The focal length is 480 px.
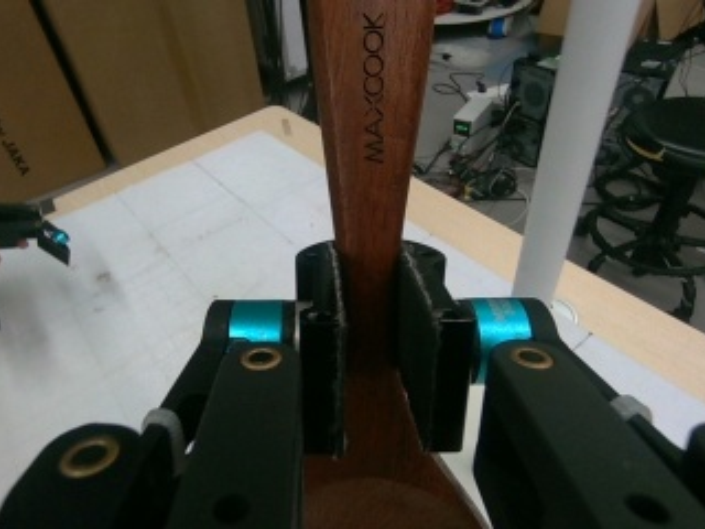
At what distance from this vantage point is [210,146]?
0.793 meters

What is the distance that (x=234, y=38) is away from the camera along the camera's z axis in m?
1.893

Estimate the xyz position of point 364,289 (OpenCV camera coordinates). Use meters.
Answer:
(0.002, 0.005, 0.097)

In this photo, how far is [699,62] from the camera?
251.7 cm

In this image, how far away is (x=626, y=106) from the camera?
5.399 ft

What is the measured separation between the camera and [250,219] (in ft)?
2.022

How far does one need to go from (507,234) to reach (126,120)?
163.0 cm

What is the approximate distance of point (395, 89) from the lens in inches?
3.11

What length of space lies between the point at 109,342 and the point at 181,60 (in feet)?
5.289

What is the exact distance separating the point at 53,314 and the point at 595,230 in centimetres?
131.6

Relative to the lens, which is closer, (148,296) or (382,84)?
(382,84)

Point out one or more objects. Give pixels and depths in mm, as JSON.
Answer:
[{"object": "handle", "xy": [369, 133], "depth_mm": 82}]

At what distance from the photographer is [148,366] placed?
455mm

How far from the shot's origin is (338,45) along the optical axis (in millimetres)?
76

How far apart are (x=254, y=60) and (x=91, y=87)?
68.4 cm

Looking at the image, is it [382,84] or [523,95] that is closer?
[382,84]

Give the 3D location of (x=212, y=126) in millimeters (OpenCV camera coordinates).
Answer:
(-598, -589, 2000)

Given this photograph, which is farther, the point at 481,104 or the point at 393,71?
the point at 481,104
